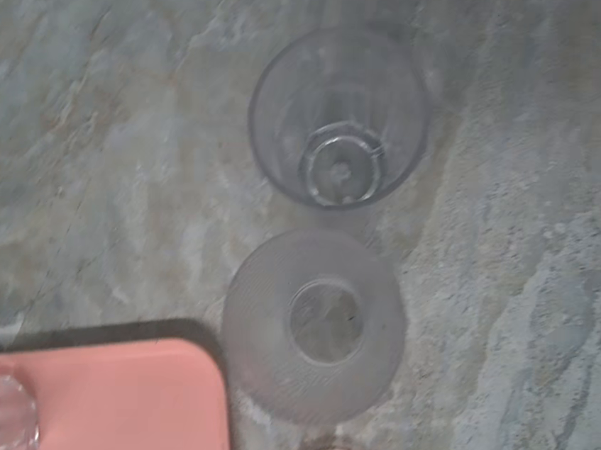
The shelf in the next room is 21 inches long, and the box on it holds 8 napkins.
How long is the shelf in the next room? The shelf in the next room is 21 inches long.
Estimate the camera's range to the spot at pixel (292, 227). In camera coordinates, the spot at pixel (292, 227) has a depth of 12.4 inches.
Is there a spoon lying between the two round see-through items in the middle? No, there is no spoon between them.
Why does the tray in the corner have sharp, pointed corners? It doesn't; the visible corner of the tray is rounded.
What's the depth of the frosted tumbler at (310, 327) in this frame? Looking through the camera, the frosted tumbler at (310, 327) is about 11.9 inches away.
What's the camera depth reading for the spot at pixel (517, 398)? From where the picture was taken, the spot at pixel (517, 398) is about 11.2 inches away.
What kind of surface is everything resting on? Everything is on a mottled grey, stone-look surface.
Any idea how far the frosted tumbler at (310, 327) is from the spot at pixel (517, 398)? As the crow flies, the frosted tumbler at (310, 327) to the spot at pixel (517, 398) is 4.9 inches.
